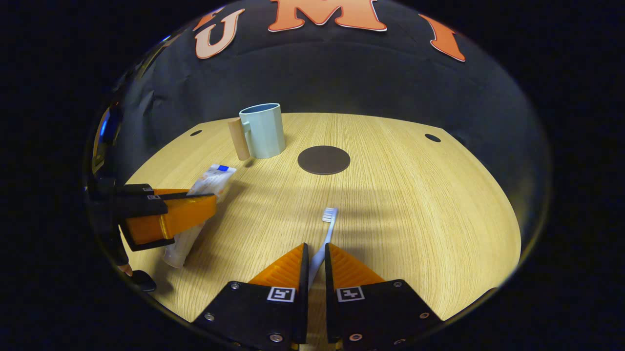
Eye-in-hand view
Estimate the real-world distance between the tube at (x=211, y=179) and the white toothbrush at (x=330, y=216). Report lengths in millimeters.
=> They're about 142 millimeters apart.
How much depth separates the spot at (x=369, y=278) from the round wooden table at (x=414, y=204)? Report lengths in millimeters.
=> 91 millimeters.
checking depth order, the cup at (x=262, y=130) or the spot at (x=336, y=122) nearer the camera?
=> Pretty sure it's the cup at (x=262, y=130).
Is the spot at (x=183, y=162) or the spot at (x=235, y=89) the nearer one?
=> It looks like the spot at (x=183, y=162) is nearer.
